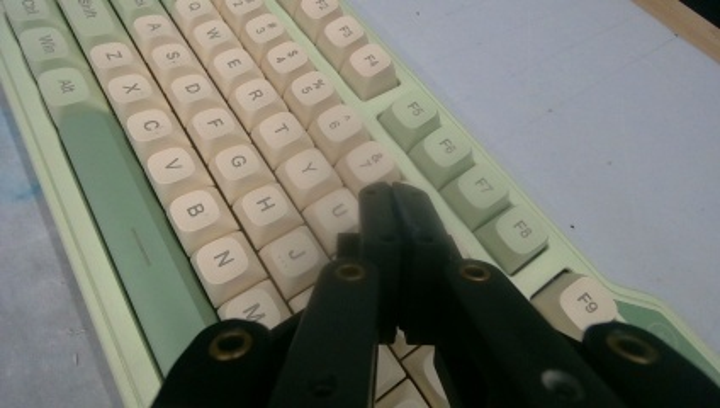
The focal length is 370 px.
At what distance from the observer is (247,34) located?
0.495 feet

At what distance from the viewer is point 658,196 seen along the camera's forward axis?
0.19 m

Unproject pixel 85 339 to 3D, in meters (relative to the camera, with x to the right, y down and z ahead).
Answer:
(-0.089, 0.044, 0.119)

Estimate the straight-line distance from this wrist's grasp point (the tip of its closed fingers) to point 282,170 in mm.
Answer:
42

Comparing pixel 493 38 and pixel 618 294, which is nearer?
pixel 618 294

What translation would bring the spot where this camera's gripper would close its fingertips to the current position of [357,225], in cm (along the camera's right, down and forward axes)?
(-0.9, 0.0, 0.6)

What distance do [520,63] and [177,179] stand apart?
20.2cm

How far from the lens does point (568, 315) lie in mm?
109

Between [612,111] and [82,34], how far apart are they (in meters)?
0.27

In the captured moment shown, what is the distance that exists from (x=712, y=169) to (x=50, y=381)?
0.31m

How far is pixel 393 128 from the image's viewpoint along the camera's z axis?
0.14 m

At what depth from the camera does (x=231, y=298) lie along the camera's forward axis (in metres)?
0.10

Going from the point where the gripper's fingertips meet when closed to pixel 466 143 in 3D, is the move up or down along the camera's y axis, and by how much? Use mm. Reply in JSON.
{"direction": "up", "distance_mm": 28}

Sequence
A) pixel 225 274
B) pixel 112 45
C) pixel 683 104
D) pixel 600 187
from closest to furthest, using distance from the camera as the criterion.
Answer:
pixel 225 274 < pixel 112 45 < pixel 600 187 < pixel 683 104

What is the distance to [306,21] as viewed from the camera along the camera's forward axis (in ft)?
0.52

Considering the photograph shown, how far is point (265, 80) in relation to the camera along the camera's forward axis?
0.14 metres

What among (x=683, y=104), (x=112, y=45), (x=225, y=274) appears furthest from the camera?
(x=683, y=104)

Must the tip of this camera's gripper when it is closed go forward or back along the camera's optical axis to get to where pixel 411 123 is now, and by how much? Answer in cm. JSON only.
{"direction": "forward", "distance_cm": 2.2}

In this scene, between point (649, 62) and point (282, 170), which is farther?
point (649, 62)

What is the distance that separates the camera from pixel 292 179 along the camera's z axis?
12.4 cm

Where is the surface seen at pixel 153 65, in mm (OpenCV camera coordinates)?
(-79, -53, 142)

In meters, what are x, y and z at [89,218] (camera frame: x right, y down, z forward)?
(-0.086, 0.005, 0.117)

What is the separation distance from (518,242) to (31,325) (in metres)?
0.16

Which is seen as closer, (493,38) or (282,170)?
(282,170)

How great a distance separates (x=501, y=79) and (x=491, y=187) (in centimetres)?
11.7

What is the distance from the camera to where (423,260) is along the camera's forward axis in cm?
7.6

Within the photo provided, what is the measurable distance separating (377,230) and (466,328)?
29 millimetres
